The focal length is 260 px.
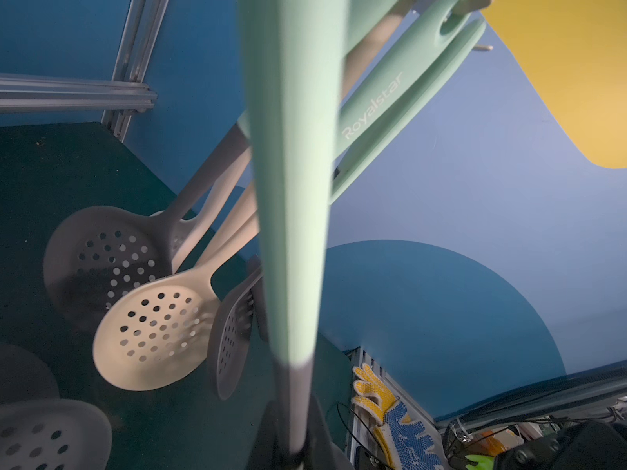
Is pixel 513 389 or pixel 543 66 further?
pixel 513 389

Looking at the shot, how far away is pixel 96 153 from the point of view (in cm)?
41.4

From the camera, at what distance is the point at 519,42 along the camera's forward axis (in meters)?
0.38

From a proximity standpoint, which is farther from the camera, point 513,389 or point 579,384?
point 513,389

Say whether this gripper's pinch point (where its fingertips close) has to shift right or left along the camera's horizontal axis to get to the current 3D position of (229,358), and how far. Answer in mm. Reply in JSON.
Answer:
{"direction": "left", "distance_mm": 69}

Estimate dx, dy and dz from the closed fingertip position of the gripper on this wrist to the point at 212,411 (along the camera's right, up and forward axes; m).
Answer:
(-0.124, -0.160, 0.228)

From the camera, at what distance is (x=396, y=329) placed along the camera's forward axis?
0.60 m

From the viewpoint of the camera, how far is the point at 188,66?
45.6cm

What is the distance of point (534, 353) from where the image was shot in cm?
56.3

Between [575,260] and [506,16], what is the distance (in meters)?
0.36

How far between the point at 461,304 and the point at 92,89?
0.74m

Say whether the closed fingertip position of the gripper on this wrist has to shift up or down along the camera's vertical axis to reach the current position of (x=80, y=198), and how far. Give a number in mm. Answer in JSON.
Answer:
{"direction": "up", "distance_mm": 108}

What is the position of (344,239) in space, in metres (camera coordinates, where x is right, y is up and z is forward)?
(0.057, -0.011, 0.539)

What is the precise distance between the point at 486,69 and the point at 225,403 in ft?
1.81

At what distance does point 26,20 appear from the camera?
0.986ft

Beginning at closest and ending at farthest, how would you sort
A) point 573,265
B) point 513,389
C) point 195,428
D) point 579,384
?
point 195,428 → point 573,265 → point 579,384 → point 513,389

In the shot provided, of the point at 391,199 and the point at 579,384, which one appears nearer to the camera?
the point at 391,199

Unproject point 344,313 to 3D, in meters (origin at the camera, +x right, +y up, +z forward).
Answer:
(0.068, -0.173, 0.611)

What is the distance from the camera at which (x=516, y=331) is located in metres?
0.55

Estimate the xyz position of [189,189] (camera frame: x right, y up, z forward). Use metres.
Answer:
(-0.084, 0.028, 0.171)

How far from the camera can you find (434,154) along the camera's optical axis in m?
0.45

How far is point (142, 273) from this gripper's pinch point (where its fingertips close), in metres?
0.19

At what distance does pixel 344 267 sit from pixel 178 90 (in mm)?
449

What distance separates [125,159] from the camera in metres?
0.45

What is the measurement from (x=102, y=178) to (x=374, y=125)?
17.38 inches

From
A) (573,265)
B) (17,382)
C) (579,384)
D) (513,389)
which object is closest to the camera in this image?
(17,382)

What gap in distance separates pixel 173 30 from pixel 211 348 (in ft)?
1.61
